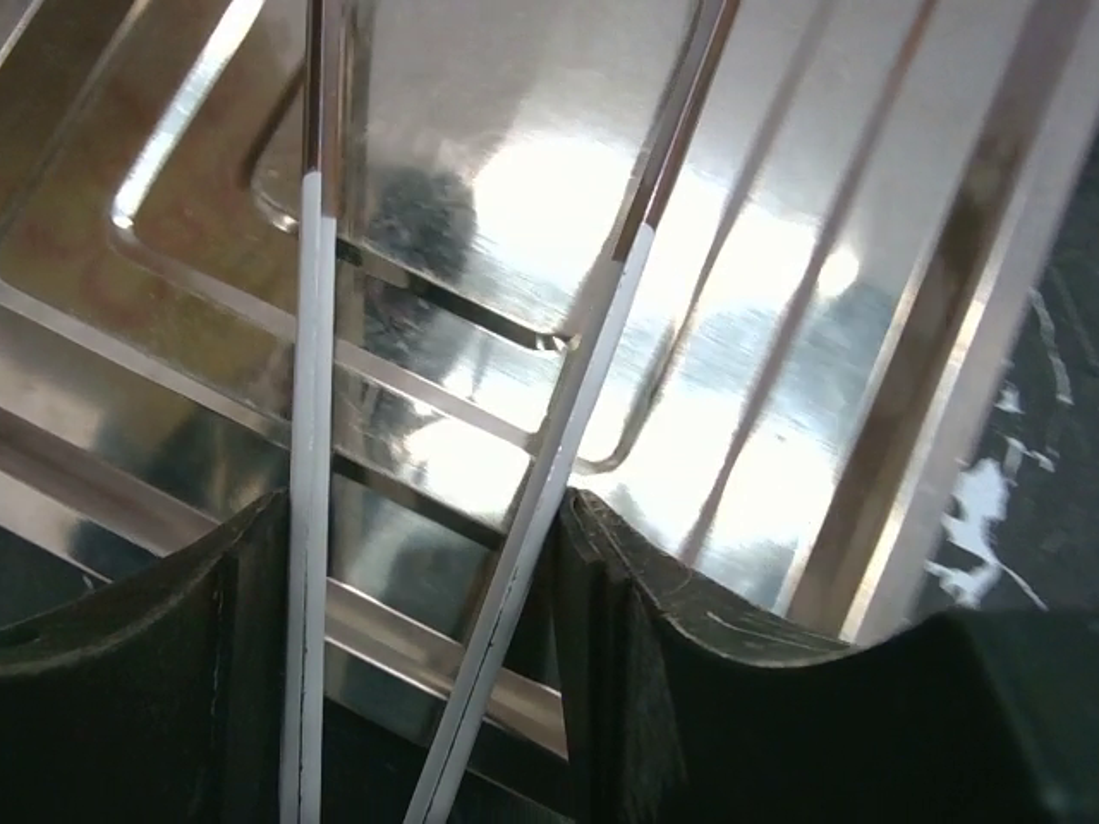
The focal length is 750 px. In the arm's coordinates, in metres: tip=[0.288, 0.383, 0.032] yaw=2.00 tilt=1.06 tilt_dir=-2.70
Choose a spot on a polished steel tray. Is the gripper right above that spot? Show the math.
Polished steel tray: at (18, 256)
Spot straight below the gripper: (428, 509)
Error right in the picture ≈ -0.093 m
Error up in the picture ≈ 0.058 m
Picture right, in the arm's axes = (cos(yaw), sin(yaw)) = (cos(2.00), sin(2.00)) = (-0.416, 0.909)
Picture up, in the arm's axes = (-sin(yaw), cos(yaw)) = (-0.909, -0.416)
Move = error right × picture right + error up × picture up = -0.093 × (-0.416, 0.909) + 0.058 × (-0.909, -0.416) = (-0.014, -0.109) m
Target = tip + move = (0.288, 0.383) + (-0.014, -0.109) = (0.274, 0.274) m
Length of the move = √((-0.014)² + (-0.109)²) = 0.110 m
Lined up (within 0.02 m)? 0.110 ≥ 0.02, so no
